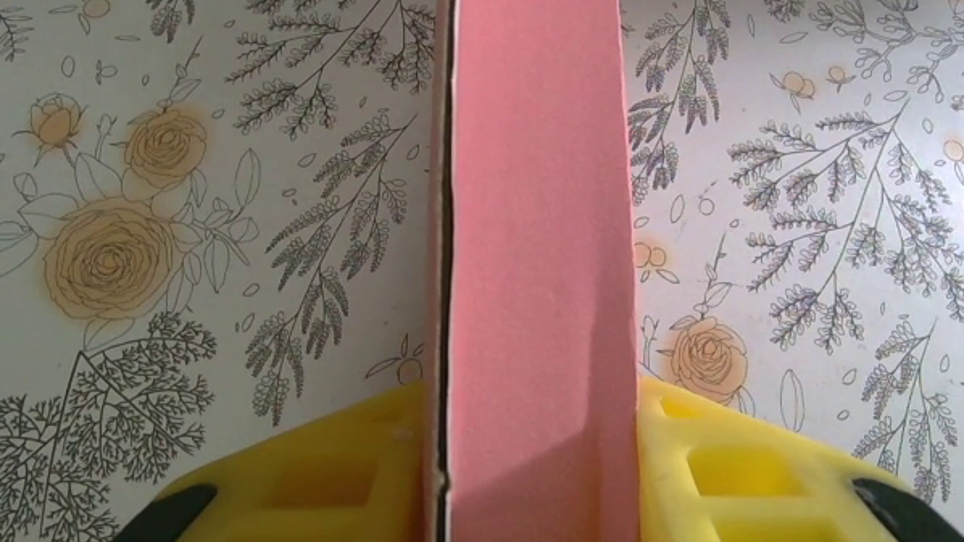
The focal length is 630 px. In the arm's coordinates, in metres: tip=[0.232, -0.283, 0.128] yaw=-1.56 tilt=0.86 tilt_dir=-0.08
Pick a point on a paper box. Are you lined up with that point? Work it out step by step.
Paper box: pixel (524, 199)
Going straight down, the gripper lands at: (533, 413)
Error right in the image: about -0.003 m
Error up in the image: about 0.026 m
Image right, in the arm's axes = (cos(yaw), sin(yaw)) = (cos(-1.56), sin(-1.56)) = (0.011, -1.000)
Image up, in the arm's axes = (-sin(yaw), cos(yaw)) = (1.000, 0.011)
Move = error right * image right + error up * image up = -0.003 * (0.011, -1.000) + 0.026 * (1.000, 0.011) = (0.026, 0.003) m
Target = tip + move = (0.232, -0.283) + (0.026, 0.003) = (0.258, -0.280) m
Distance to move = sqrt(0.026^2 + 0.003^2) = 0.026 m
Lined up (within 0.02 m)? 0.026 >= 0.02, so no
